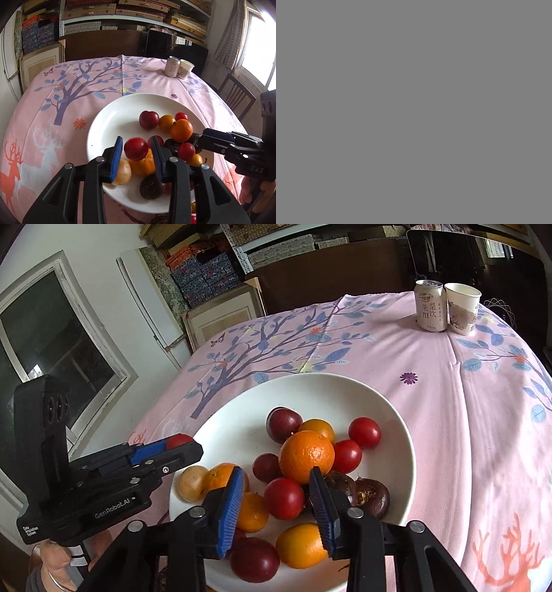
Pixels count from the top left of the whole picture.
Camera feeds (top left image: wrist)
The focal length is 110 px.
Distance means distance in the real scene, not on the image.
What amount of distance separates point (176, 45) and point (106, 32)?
2.586 ft

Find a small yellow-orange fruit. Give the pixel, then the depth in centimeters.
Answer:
(166, 121), 20.7 centimeters

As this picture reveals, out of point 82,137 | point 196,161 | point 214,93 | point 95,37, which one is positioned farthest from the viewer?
point 95,37

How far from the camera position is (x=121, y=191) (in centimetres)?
12.8

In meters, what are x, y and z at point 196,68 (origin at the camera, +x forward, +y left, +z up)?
(1.245, -0.853, 0.648)

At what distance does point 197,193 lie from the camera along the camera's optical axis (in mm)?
49

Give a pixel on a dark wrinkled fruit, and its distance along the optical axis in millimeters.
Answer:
[150,186], 120 millimeters

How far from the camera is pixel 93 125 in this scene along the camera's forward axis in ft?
0.587

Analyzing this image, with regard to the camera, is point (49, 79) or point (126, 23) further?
point (126, 23)

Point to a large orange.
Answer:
(181,130)

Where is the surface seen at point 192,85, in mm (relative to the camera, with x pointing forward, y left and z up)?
(428, -259, 129)

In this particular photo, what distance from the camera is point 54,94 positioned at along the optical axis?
0.267m

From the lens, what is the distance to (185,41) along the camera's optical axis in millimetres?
972

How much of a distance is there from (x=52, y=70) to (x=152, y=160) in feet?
1.863

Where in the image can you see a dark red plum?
(148, 119)

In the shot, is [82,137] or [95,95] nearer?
[82,137]

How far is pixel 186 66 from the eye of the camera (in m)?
0.413

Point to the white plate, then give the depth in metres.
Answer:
(112,117), 0.217 metres

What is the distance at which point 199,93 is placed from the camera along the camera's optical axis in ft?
1.283

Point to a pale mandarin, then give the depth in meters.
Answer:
(123, 172), 0.124 meters

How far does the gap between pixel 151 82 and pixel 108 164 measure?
36.0 cm

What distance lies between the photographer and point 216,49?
984mm

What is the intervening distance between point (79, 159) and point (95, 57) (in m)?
1.079
